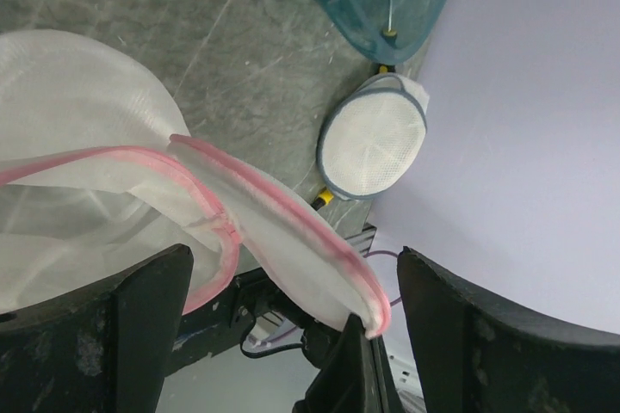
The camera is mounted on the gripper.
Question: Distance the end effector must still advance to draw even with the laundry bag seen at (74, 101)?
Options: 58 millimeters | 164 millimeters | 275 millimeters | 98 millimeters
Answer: 98 millimeters

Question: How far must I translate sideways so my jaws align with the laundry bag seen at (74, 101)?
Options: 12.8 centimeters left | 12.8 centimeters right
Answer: 12.8 centimeters left

